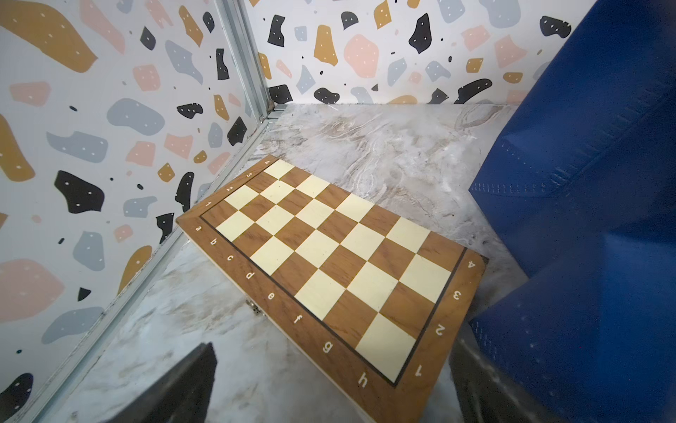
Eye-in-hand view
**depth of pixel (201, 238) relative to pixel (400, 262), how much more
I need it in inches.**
1.4 inches

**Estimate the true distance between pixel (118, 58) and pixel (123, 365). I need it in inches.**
11.3 inches

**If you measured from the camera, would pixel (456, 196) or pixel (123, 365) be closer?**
Pixel (123, 365)

